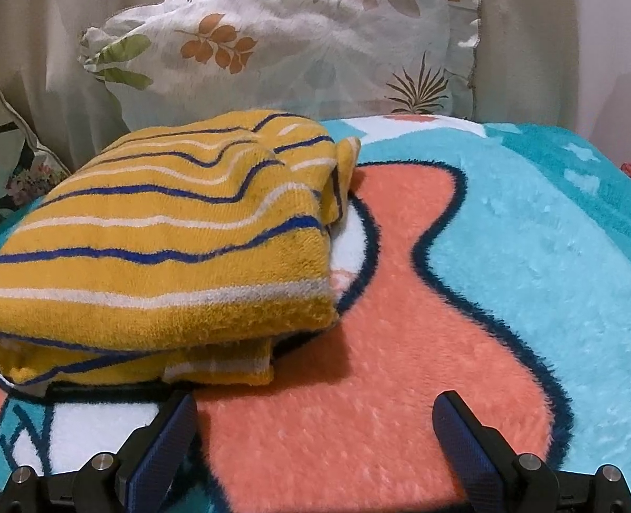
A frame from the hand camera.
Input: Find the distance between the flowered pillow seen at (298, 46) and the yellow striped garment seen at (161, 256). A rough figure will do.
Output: 29 centimetres
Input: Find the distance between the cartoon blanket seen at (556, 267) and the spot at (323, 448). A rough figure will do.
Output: 15 centimetres
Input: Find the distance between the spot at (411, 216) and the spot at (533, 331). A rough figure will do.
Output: 10 centimetres
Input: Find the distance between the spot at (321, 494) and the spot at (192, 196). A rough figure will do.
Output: 13 centimetres
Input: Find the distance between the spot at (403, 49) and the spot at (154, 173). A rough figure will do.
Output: 30 centimetres
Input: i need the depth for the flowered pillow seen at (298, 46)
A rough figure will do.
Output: 29 centimetres
